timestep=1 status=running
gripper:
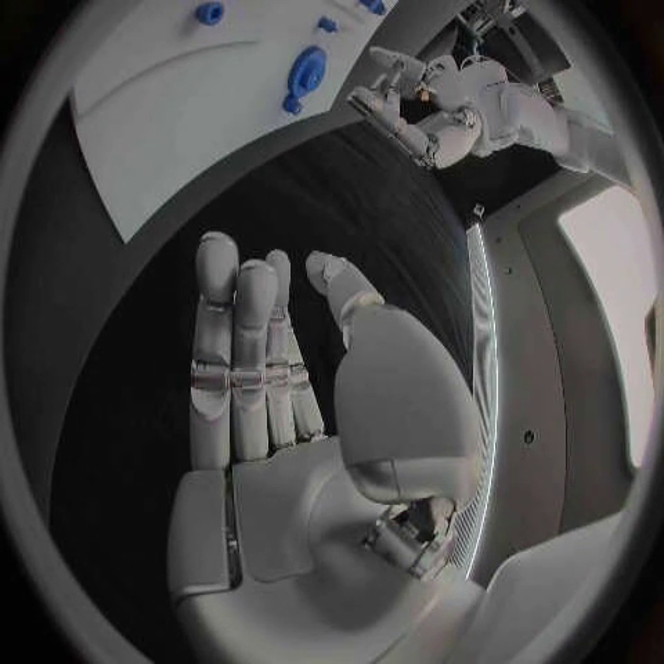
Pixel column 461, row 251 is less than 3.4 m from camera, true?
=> yes
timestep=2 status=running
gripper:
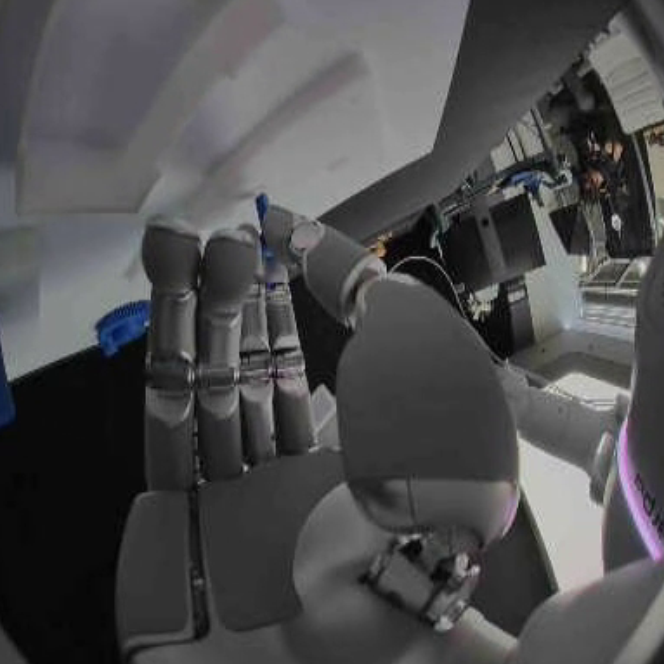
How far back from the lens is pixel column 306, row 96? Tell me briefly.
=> Close to 0.07 m.
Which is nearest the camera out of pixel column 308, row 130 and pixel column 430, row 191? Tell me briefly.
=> Pixel column 308, row 130 is closer.
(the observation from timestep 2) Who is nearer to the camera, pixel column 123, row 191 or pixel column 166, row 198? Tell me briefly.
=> Pixel column 123, row 191 sits closer.
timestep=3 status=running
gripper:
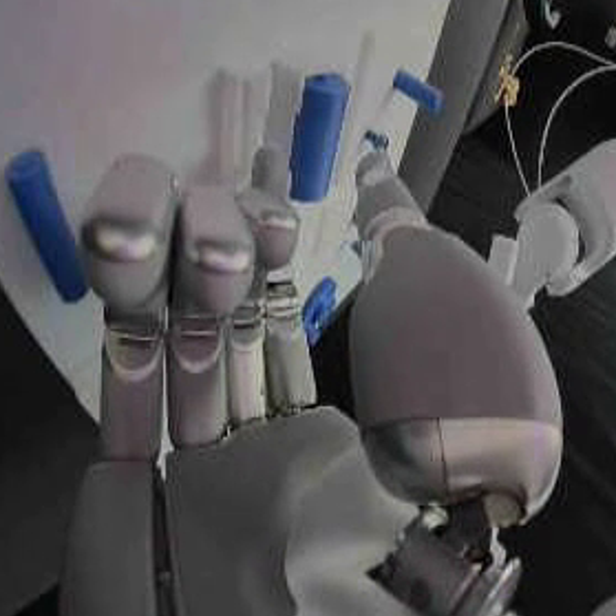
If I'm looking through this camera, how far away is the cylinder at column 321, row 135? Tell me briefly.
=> It's roughly 0.14 m from the lens.
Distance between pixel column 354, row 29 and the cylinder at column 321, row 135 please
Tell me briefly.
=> I get 0.07 m.
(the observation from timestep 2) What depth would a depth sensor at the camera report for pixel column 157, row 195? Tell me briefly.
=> 0.08 m or so.
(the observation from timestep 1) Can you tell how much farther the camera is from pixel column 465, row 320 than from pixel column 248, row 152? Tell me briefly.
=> About 1.36 m.
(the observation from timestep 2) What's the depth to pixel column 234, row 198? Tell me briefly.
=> I'd say 0.12 m.
